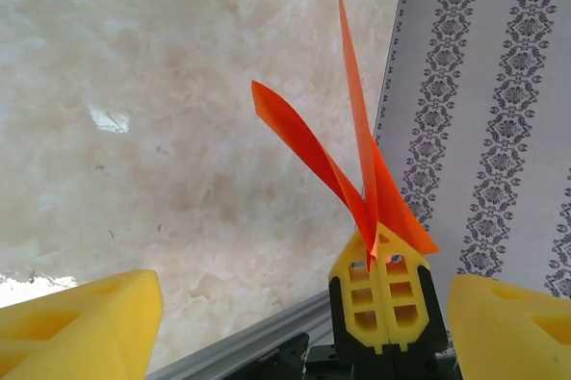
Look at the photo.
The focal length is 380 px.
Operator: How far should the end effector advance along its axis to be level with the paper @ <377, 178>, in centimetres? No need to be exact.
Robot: 10 cm
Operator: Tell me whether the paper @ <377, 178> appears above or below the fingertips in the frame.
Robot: above
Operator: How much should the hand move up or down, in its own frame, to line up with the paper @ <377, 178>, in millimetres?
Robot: 27 mm down
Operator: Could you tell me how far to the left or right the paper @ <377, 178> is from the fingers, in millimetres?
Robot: 38 mm to the right
